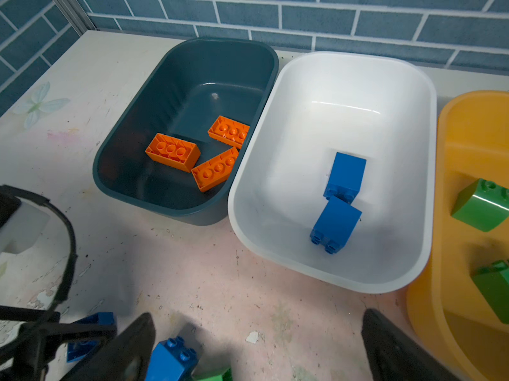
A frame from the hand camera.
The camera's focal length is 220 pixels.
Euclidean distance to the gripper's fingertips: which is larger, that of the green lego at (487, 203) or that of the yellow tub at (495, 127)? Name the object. the yellow tub
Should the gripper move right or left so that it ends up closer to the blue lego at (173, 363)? left
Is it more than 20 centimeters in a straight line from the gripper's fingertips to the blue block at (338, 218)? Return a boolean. false
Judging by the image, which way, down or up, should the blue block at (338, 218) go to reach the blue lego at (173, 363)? down
